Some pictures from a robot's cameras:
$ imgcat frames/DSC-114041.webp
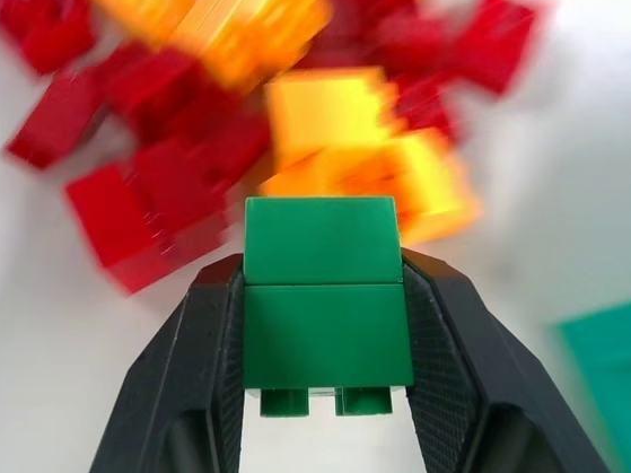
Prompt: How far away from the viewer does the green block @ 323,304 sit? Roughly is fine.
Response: about 9cm

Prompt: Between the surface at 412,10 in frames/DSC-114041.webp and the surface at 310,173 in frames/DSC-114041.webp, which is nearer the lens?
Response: the surface at 310,173 in frames/DSC-114041.webp

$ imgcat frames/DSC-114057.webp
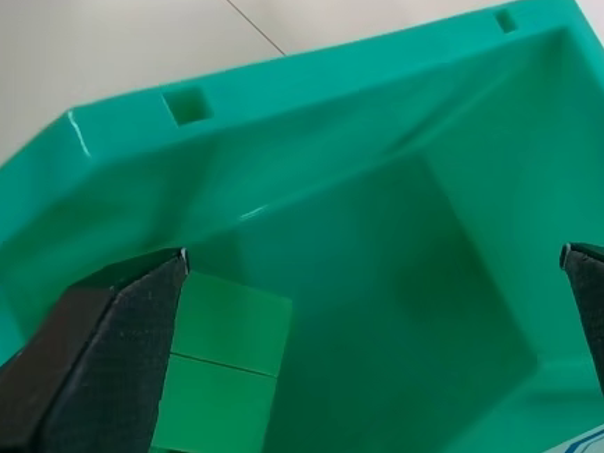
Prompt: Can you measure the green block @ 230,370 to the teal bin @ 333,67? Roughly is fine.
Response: about 8cm

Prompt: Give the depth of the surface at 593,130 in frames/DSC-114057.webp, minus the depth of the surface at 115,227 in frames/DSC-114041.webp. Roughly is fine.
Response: 2cm

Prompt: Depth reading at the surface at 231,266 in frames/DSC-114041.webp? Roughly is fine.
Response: about 9cm

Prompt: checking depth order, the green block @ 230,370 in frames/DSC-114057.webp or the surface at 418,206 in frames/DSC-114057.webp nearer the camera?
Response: the green block @ 230,370 in frames/DSC-114057.webp

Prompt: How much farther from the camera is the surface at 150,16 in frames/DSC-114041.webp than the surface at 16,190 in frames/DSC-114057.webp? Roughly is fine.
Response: 8cm

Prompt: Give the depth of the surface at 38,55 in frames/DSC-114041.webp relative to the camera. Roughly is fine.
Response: about 17cm

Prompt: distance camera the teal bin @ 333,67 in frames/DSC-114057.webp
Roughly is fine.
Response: about 11cm

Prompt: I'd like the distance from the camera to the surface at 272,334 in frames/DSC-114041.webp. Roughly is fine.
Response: about 8cm

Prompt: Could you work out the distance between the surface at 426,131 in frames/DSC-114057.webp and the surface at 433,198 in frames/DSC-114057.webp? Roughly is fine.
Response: about 3cm

